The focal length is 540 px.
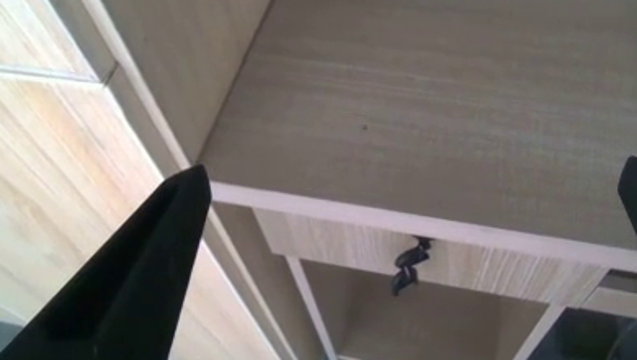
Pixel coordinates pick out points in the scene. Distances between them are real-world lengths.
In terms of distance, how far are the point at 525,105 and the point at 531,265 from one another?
0.129 meters

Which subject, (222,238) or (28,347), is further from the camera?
(222,238)

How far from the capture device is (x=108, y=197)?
429 mm

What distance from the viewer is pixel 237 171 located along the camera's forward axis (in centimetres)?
40.1

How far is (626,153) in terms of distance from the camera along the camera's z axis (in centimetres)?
37.9

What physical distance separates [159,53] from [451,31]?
0.831 feet

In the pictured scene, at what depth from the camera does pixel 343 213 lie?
386mm

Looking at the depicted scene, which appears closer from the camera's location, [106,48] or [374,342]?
[106,48]

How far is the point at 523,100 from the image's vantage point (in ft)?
1.365

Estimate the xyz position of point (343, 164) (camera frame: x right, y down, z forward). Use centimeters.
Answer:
(2.0, -1.1, 39.6)

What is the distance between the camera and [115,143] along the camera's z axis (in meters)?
0.361

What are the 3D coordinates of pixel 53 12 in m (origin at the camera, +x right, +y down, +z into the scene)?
(-0.128, -0.081, 0.273)

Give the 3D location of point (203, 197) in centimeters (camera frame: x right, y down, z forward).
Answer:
(-2.7, 0.4, 12.8)

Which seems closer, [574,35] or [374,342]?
[574,35]

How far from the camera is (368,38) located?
468 mm

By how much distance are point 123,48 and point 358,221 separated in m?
0.190

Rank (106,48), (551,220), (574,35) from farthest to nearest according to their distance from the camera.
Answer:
(574,35)
(551,220)
(106,48)

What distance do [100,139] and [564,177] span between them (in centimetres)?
32.0

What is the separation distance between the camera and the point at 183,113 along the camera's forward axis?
0.382 meters

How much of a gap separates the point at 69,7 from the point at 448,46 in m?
0.295

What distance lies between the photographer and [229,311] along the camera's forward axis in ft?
2.037

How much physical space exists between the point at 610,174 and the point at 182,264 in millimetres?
351

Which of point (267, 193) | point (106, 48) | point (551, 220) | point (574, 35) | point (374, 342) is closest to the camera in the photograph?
point (106, 48)
